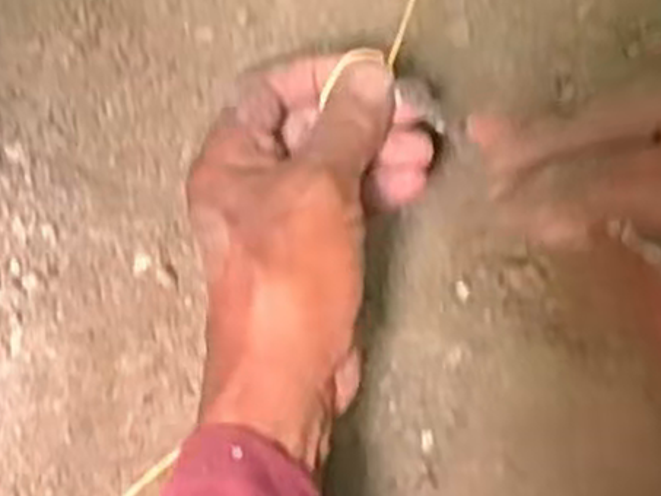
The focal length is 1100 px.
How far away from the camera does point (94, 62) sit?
1.660 ft

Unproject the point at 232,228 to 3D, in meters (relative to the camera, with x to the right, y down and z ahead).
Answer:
(-0.035, -0.007, 0.378)

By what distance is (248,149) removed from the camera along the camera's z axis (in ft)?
1.33

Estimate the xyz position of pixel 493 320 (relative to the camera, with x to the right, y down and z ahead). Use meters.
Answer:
(0.068, 0.031, 0.490)

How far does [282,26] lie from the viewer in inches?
19.87

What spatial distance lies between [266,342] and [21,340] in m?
0.17

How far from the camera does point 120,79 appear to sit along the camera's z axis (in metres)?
0.51

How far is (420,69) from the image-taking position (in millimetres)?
498

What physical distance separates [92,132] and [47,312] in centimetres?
8.8

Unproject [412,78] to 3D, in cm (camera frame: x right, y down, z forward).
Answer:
(3.5, -7.6, 49.6)

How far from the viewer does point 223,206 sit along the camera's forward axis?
15.12 inches

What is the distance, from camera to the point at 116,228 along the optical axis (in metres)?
0.49

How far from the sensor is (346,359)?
39.1 centimetres

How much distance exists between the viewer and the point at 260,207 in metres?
0.38
